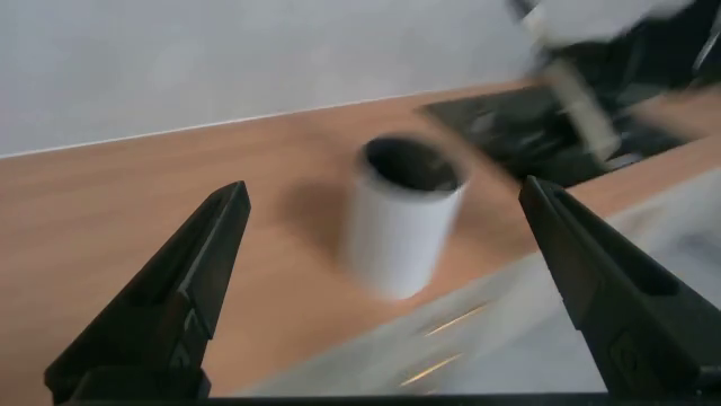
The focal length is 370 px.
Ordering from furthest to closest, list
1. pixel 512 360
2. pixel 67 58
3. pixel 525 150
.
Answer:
pixel 512 360 → pixel 525 150 → pixel 67 58

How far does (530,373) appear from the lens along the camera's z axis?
1.393 metres

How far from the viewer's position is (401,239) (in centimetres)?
46.7

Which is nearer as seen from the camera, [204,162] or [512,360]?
[204,162]

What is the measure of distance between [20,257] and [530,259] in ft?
2.710

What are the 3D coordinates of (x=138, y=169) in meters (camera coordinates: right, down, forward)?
(-0.412, -0.072, 0.685)

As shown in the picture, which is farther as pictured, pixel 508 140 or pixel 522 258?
pixel 508 140

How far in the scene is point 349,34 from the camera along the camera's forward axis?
0.881 meters

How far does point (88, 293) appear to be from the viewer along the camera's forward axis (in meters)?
0.496

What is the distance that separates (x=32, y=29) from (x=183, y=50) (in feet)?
0.733

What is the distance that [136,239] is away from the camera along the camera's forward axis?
571 millimetres

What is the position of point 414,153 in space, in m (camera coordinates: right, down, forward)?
(0.078, -0.075, 0.509)

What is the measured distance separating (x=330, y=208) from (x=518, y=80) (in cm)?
103.3

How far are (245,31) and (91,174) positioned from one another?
403 millimetres

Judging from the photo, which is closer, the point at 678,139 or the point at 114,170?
the point at 114,170

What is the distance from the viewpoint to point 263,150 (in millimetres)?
787

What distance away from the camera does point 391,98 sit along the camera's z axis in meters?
1.077

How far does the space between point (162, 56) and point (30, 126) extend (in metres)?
0.268

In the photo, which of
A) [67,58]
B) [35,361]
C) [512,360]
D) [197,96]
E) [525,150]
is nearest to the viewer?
[35,361]

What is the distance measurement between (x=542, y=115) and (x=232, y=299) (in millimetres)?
1053

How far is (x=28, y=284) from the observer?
1.618ft

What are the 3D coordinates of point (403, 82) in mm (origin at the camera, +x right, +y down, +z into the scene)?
(137, -368, 1080)

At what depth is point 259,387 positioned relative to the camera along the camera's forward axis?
17.61 inches
